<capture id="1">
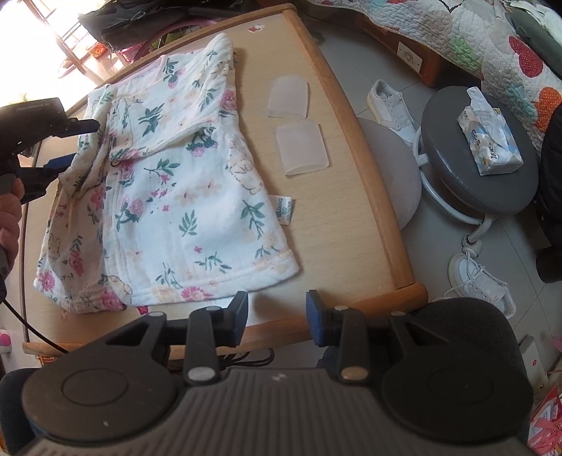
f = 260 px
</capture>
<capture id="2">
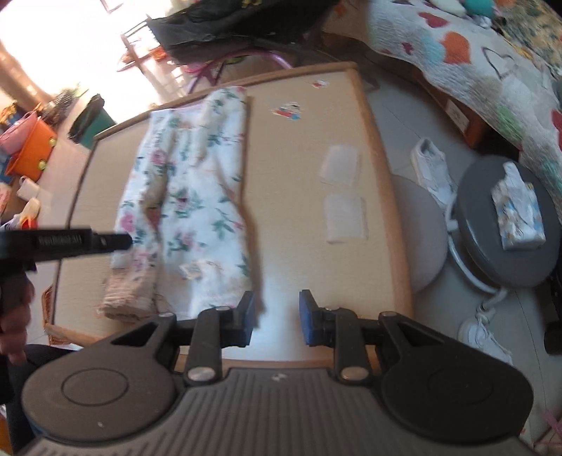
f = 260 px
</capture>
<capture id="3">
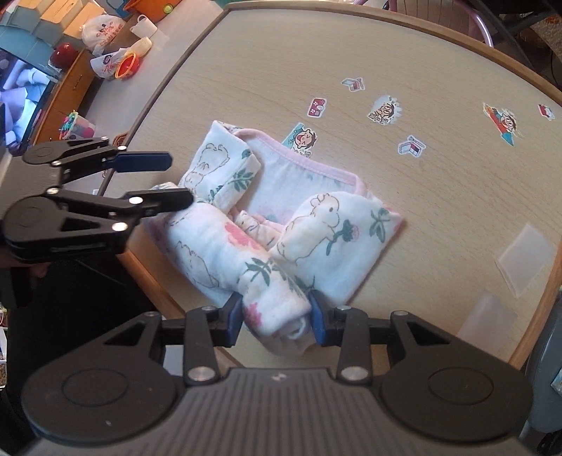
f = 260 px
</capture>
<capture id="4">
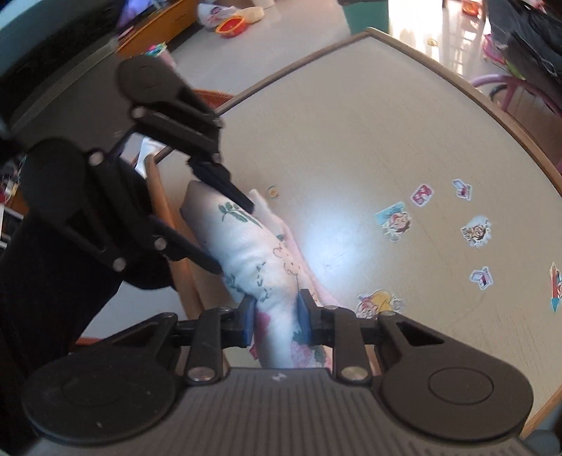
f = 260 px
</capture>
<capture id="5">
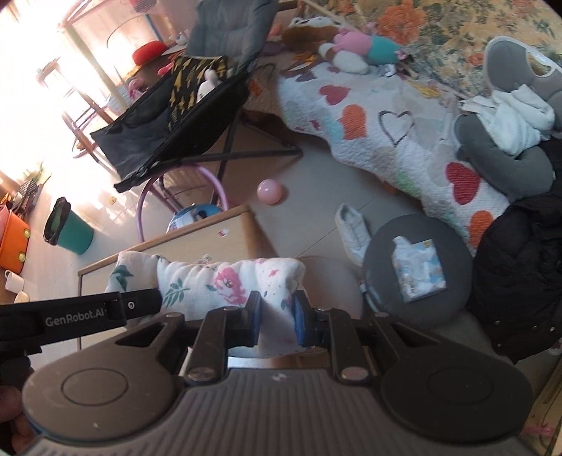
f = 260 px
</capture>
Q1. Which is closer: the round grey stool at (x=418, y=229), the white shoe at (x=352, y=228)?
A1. The round grey stool.

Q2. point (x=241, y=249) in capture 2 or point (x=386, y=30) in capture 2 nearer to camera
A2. Point (x=241, y=249) in capture 2.

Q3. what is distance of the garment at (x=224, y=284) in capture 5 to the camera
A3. ~14.7 cm.

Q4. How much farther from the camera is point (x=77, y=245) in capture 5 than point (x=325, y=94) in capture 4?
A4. 87.9 cm.

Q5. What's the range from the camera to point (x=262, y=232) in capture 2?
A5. ~25.2 cm.

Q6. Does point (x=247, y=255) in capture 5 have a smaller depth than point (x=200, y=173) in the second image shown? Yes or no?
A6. No.

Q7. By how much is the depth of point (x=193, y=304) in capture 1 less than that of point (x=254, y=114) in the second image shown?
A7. 12.7 cm.

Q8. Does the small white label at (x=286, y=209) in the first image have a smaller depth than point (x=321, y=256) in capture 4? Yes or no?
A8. Yes.

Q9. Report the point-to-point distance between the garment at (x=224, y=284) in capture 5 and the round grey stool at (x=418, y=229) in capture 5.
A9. ~60.7 cm.

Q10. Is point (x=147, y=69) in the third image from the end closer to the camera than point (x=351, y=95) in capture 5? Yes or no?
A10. No.

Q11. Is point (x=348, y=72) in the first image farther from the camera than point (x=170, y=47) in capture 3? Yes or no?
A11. No.

